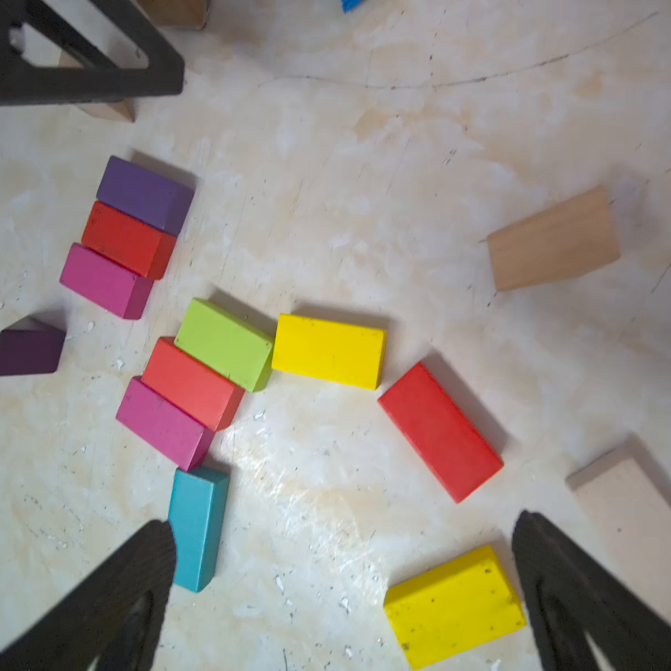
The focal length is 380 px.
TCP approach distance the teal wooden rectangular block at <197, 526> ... 3 inches
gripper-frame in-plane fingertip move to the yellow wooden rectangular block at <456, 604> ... right by 2 inches, down by 4 inches
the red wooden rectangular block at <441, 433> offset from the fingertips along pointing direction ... 3 inches
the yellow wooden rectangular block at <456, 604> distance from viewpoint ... 7 inches
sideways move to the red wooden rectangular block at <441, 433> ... right by 2 inches
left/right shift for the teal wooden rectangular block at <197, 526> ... left by 3 inches
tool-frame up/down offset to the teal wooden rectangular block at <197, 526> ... down by 4 inches
